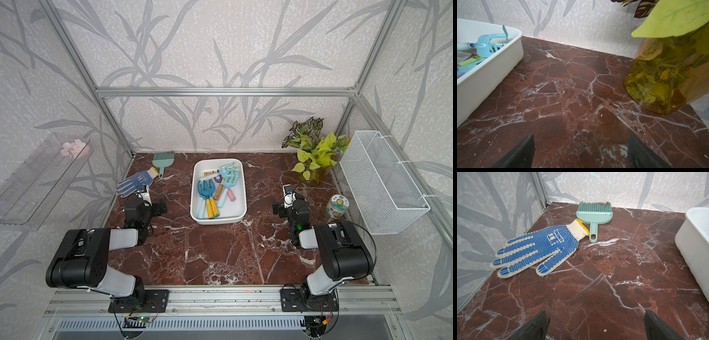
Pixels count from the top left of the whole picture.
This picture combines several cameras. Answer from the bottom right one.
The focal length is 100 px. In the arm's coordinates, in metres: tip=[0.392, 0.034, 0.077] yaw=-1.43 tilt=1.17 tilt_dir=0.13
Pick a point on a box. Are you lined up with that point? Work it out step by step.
Box: pixel (701, 257)
Spot straight below the gripper: (594, 326)
Offset right in the image ≈ 0.187 m
Offset up in the image ≈ 0.091 m
Image right, in the arm's axes = (cos(yaw), sin(yaw)) = (cos(-1.43), sin(-1.43)) = (0.140, -0.990)
Image up, in the arm's axes = (-sin(yaw), cos(yaw)) = (0.990, 0.140)
Move = offset right × image right + offset up × image up = 0.187 × (0.140, -0.990) + 0.091 × (0.990, 0.140) = (0.116, -0.172) m
New position = tip + move = (0.392, 0.034) + (0.116, -0.172) = (0.508, -0.138) m
Length of the move = √(0.116² + (-0.172)²) = 0.207 m
Lined up (within 0.02 m)? 0.207 ≥ 0.02, so no
